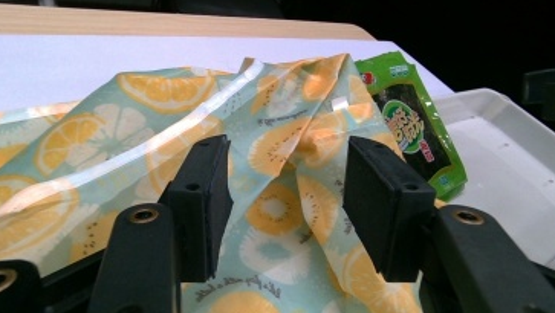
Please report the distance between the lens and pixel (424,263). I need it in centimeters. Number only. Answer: 8.1
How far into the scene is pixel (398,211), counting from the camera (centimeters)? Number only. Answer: 7.9
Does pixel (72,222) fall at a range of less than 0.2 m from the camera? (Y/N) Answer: Y
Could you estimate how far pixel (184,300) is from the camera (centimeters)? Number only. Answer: 17.6
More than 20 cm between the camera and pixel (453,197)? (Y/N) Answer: Y
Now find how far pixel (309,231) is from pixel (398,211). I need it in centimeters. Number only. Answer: 16.1
